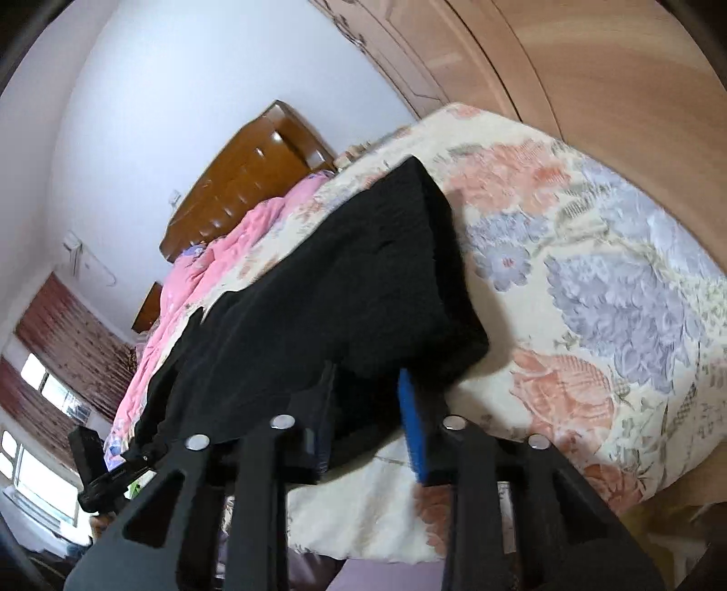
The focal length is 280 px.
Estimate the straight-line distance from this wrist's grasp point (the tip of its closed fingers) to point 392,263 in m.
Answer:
0.064

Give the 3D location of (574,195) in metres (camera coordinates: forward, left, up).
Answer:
(0.139, -0.140, 0.071)

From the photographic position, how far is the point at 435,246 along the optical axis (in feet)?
0.477

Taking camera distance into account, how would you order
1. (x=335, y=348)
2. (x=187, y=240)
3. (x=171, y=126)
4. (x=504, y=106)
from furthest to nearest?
1. (x=187, y=240)
2. (x=171, y=126)
3. (x=504, y=106)
4. (x=335, y=348)

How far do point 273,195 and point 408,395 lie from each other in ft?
6.388

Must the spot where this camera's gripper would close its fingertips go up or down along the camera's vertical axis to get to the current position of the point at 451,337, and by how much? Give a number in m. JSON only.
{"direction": "up", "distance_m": 0.022}

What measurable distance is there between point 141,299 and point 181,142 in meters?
2.295

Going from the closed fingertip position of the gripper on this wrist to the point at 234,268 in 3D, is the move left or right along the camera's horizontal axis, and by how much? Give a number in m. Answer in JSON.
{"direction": "left", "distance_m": 0.333}

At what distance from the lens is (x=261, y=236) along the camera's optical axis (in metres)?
1.293

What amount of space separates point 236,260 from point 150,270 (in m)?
2.259

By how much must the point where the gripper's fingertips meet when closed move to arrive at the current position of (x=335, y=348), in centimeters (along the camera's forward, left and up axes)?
(1.5, 1.7, 1.2)

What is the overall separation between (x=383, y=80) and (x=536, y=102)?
5.581 ft

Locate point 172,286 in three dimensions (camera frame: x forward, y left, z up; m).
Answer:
(1.693, 1.411, 0.112)

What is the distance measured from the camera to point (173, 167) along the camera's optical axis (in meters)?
1.716

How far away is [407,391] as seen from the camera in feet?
0.314

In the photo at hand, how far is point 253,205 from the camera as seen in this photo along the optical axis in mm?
1818

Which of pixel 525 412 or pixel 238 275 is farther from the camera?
pixel 238 275

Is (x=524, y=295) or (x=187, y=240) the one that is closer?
(x=524, y=295)

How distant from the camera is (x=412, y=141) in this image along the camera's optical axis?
1.259ft

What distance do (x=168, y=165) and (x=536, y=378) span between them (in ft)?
8.605

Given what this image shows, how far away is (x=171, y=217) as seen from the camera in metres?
2.036

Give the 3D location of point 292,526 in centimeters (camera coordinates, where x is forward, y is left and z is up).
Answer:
(12.6, 4.5, -13.7)

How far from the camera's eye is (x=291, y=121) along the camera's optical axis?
1492 millimetres

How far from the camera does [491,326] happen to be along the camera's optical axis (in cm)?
13.3

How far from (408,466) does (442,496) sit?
0.023m

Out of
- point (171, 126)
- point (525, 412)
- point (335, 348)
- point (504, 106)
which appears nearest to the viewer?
point (525, 412)

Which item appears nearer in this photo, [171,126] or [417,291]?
[417,291]
